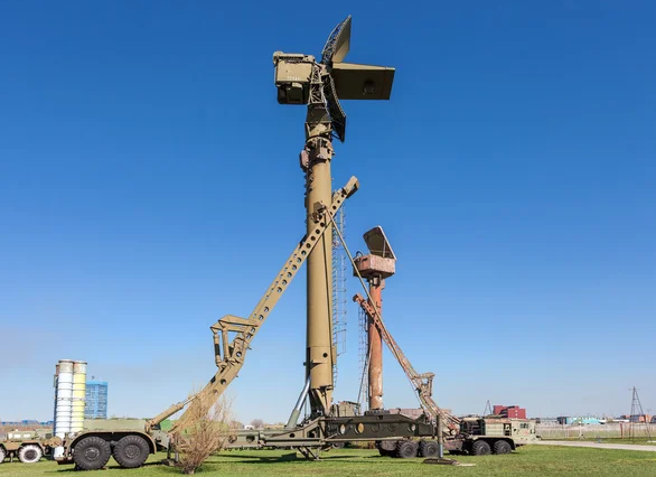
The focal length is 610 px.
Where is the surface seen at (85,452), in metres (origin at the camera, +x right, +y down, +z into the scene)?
(-9.29, 8.22, 23.56)

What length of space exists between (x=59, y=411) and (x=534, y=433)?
26.5 metres

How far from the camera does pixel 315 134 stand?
34758 millimetres

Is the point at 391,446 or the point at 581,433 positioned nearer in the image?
the point at 391,446

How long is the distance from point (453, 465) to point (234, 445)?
9051mm

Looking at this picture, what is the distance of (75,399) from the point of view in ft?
112

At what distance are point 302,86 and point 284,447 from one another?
19.3 meters

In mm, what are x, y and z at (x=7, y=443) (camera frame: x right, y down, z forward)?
(-15511, 9930, 29713)

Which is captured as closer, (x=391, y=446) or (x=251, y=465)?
(x=251, y=465)

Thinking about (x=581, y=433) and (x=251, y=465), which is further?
(x=581, y=433)

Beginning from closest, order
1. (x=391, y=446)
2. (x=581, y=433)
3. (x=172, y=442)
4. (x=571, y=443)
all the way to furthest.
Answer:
(x=172, y=442)
(x=391, y=446)
(x=571, y=443)
(x=581, y=433)

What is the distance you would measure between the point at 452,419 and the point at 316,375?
1693 centimetres

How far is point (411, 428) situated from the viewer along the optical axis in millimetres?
27085

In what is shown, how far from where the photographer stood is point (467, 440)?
3293 cm

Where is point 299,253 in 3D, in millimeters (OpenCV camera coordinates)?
(-1489, 783, 32032)

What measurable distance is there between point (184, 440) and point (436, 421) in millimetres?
10780

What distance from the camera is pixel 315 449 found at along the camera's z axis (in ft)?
92.8

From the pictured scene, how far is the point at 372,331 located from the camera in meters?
55.6

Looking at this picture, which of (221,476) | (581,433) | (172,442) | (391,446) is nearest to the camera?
(221,476)

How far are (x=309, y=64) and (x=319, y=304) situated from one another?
44.3 feet

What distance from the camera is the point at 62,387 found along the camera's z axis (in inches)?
1320

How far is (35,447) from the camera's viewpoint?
30.0 metres

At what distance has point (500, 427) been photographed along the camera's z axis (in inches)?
1333
